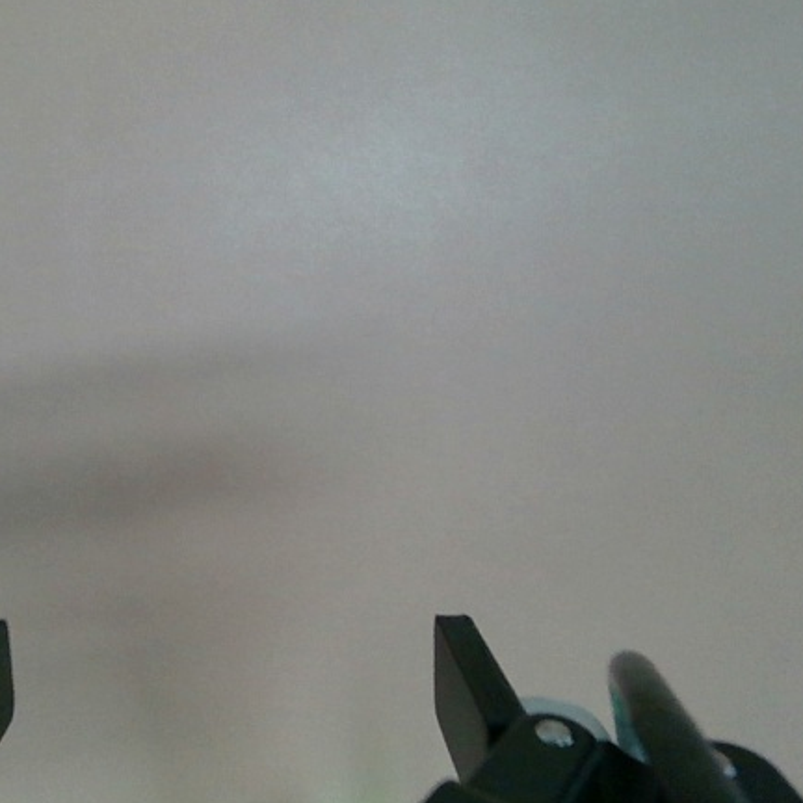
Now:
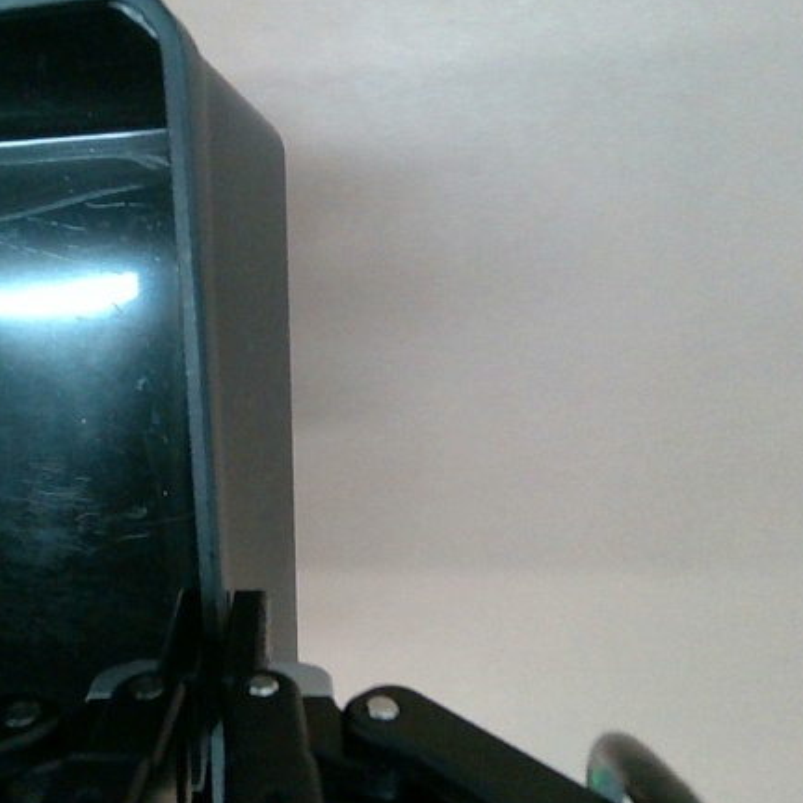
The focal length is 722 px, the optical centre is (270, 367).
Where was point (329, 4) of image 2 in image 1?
[352, 103]
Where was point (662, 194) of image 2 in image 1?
[543, 205]
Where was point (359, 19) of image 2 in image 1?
[369, 111]
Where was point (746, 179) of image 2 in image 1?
[587, 196]
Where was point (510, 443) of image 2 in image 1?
[469, 362]
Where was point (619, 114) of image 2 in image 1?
[515, 161]
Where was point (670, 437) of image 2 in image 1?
[564, 353]
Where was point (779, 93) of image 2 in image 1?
[598, 149]
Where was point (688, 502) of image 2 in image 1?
[581, 396]
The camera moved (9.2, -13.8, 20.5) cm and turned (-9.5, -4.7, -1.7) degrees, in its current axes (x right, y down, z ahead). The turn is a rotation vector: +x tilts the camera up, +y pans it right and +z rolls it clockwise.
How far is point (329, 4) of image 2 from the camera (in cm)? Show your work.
In image 1: (352, 103)
Lens distortion: small
With the camera's turn undone = (352, 103) rotated by (9.5, 4.7, 1.7) degrees = (432, -44)
Disparity in x = 432 - 329 = 103 px
Pixels from centre = 432 - 270 = 162 px
Depth = (focal length * move right - pixels from centre * move ahead) / disparity = (722 * 9.2 - 162 * 20.5) / 103 = (6642.4 - 3321) / 103 = 3321.4 / 103 = 32.2 cm
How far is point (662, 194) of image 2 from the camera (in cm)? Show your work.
In image 1: (543, 205)
Lens distortion: small
With the camera's turn undone = (543, 205) rotated by (9.5, 4.7, 1.7) degrees = (637, 74)
Disparity in y = 74 - 194 = -120 px
Pixels from centre = 74 - 367 = -293 px
Depth = (focal length * move down - pixels from centre * move ahead) / disparity = (722 * (-13.8) - (-293) * 20.5) / (-120) = (-9963.6 - (-6006.5)) / (-120) = -3957.1 / (-120) = 33.0 cm
